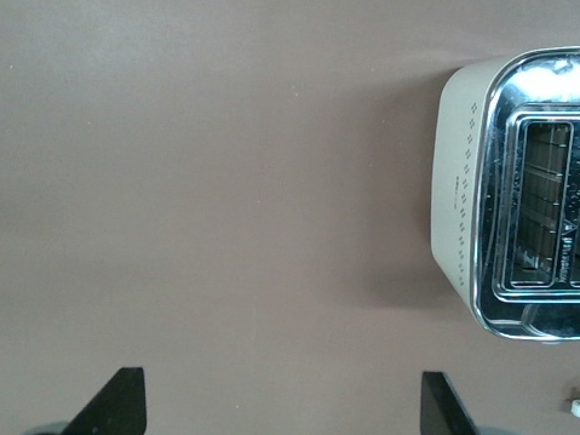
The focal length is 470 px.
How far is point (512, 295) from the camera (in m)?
0.41
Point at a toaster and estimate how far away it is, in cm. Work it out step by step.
Position in the image: (552, 150)
Endpoints: (532, 340), (562, 48)
Size in pixels = √((562 − 532)² + (340 − 48)²) = 294 px
Physical size ≈ 24.8 cm
Depth = focal length × physical size ÷ size in pixels = 470 × 24.8 ÷ 294 = 39.6 cm
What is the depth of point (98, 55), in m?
0.53
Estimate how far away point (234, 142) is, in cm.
55.4
